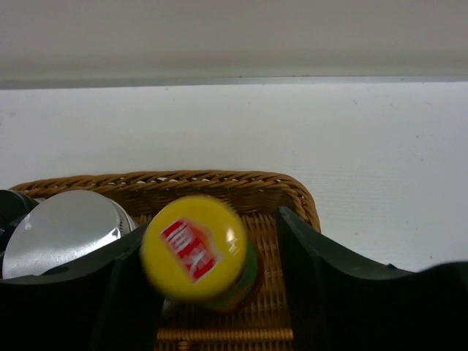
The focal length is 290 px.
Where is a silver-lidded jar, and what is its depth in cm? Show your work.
Pixel: (75, 222)
Endpoints: (4, 255), (116, 203)
Span in the image = √((116 - 4)² + (255 - 203)²) = 123 px
Real span ≈ 5.6 cm
Distance = focal length · real span / span in the image = 290 · 5.6 / 123 = 13.2 cm
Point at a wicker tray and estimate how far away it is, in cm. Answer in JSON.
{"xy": [256, 194], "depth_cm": 26.3}
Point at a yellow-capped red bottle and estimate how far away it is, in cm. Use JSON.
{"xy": [200, 259], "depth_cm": 8.6}
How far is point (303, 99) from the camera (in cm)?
37.2
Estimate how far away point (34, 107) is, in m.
0.40
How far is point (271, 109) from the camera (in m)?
0.37
